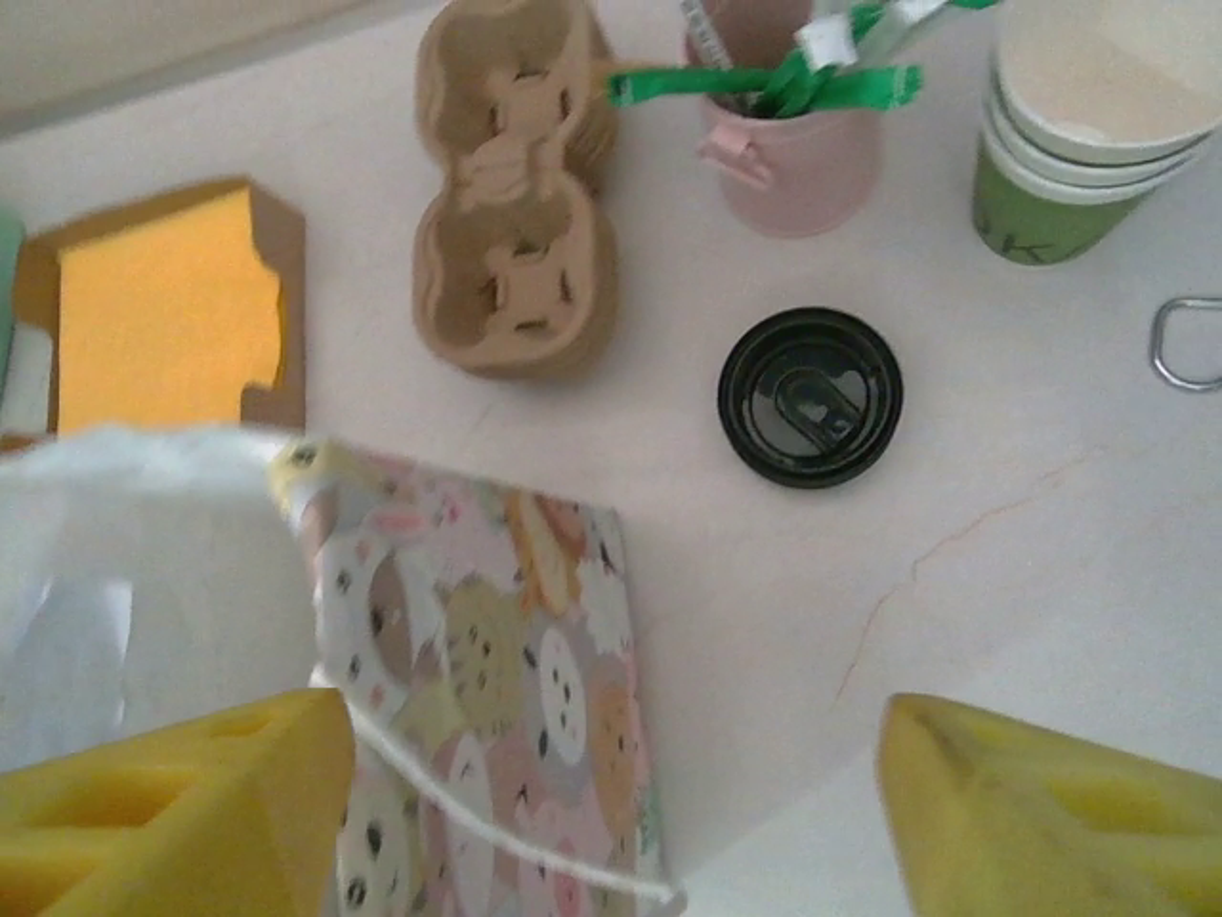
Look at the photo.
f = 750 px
Input: Grasp planning: width of the round black lid @ (812, 386)? I need it in cm. Answer in a sentence.
Output: It measures about 8.9 centimeters.
Input: What distance is the round black lid @ (812, 386) from the camera at? I need it in cm. Tell me briefly.
Output: Roughly 39.0 centimeters from the viewpoint.
